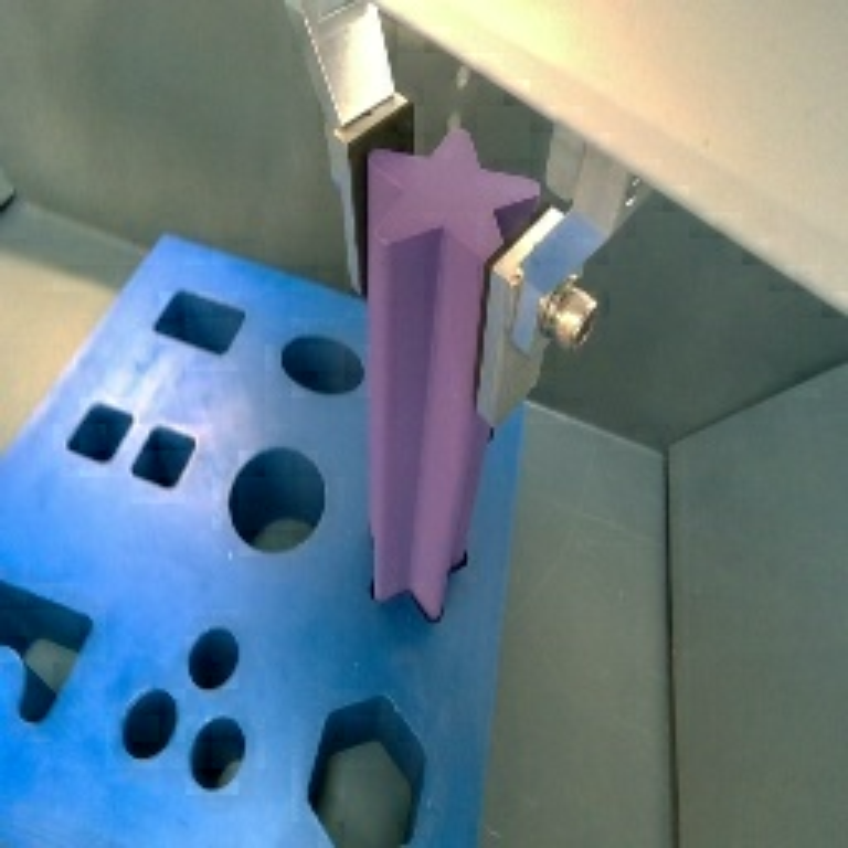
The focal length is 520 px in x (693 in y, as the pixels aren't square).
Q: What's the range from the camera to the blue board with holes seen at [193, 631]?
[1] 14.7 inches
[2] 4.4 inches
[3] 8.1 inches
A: 3
